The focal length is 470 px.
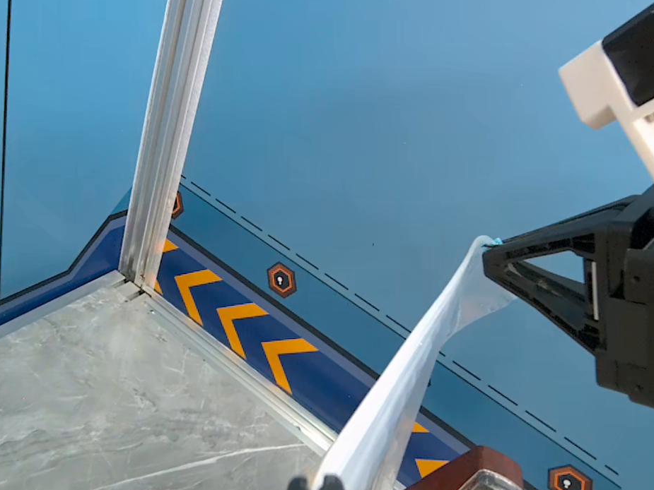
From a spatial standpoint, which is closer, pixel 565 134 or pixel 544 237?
pixel 544 237

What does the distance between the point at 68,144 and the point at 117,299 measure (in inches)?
8.15

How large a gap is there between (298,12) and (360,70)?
9.3cm

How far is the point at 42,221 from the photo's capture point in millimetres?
543

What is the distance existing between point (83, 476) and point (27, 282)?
24.0 centimetres

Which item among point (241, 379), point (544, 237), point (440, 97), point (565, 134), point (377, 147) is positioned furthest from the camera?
point (241, 379)

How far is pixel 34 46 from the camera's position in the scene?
0.427 meters

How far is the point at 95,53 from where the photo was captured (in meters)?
0.487

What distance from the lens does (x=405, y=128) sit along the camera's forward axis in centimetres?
49.5

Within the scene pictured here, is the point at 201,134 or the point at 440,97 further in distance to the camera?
the point at 201,134

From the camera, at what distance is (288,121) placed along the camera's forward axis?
554 millimetres

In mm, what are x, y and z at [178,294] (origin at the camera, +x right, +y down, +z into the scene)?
(-229, 70, 726)

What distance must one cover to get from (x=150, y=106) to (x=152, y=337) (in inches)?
10.86

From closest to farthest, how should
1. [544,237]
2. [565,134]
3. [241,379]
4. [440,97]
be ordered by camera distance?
[544,237], [565,134], [440,97], [241,379]

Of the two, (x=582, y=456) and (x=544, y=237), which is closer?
(x=544, y=237)

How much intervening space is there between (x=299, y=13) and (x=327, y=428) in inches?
18.91

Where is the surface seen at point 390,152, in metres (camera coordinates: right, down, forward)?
(0.067, -0.094, 0.512)

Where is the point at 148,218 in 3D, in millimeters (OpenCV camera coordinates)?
(-254, -36, 669)

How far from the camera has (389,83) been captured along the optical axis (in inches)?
19.23

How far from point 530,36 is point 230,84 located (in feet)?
1.100

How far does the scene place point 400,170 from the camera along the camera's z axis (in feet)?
1.683

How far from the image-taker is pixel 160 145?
2.015 ft

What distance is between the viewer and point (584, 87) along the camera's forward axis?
0.688 feet
